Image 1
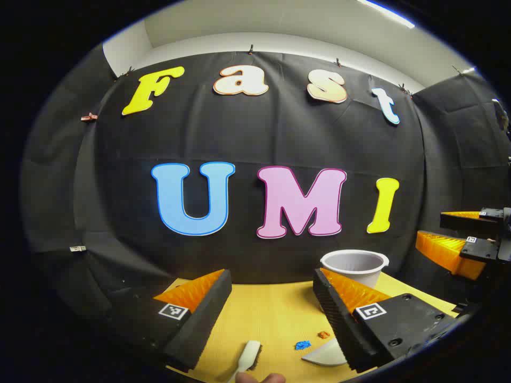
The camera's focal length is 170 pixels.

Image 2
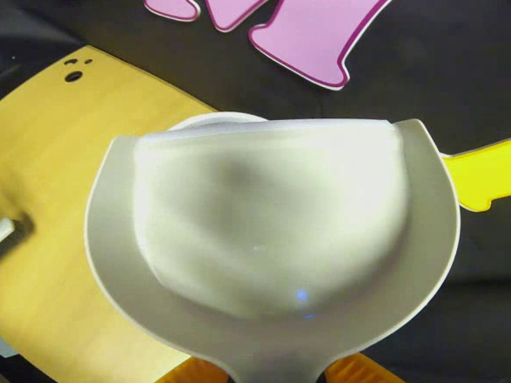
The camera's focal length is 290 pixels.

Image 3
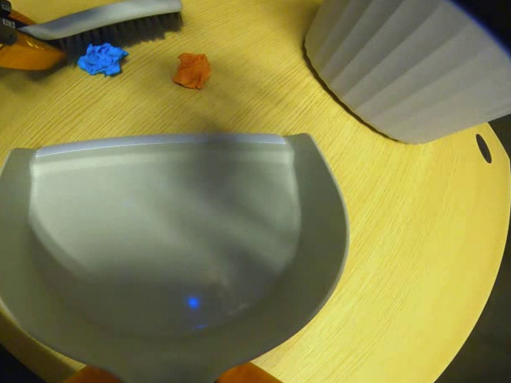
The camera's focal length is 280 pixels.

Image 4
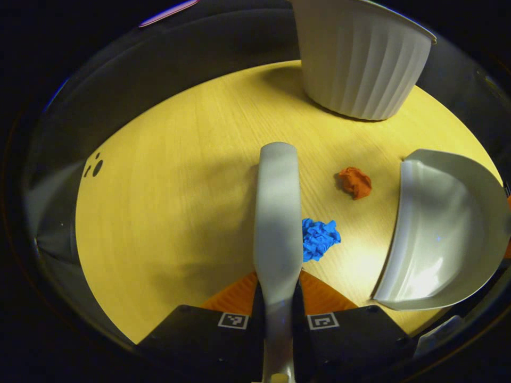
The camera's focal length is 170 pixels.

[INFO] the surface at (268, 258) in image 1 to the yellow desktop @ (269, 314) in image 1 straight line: 26.7 centimeters.
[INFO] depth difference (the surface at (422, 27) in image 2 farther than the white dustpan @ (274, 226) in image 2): 3.1 centimeters.
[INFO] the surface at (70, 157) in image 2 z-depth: 48.7 centimeters.
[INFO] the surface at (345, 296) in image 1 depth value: 8.1 centimeters.
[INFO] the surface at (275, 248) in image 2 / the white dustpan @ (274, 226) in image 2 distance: 1.4 centimeters.
